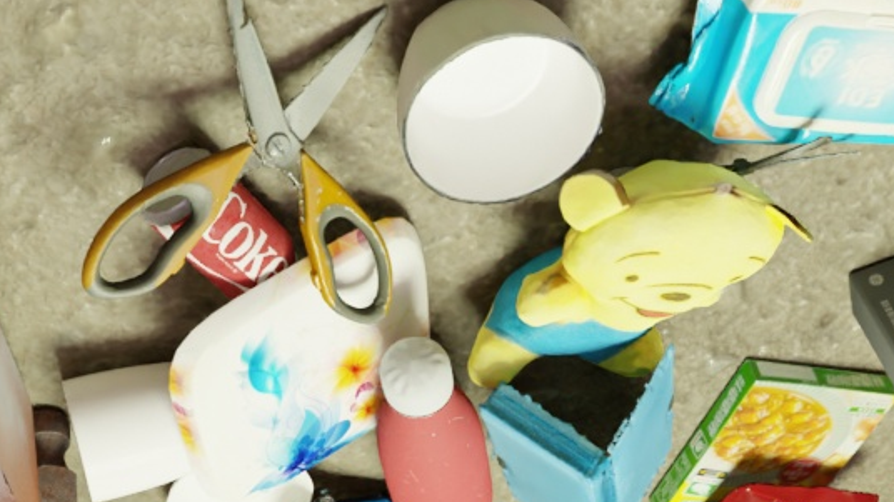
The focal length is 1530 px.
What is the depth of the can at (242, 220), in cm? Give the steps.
Opposite edges: (157, 160), (270, 277)
Actual size ≈ 9.5 cm
Size in pixels = sqrt((270 - 157)^2 + (277 - 160)^2) = 163 px
Distance from the camera = focal length * actual size / size in pixels = 1530 * 9.5 / 163 = 89.2 cm
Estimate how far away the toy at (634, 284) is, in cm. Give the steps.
Opposite edges: (475, 387), (735, 171)
Actual size ≈ 20.7 cm
Size in pixels = sqrt((735 - 475)^2 + (387 - 171)^2) = 338 px
Distance from the camera = focal length * actual size / size in pixels = 1530 * 20.7 / 338 = 93.7 cm
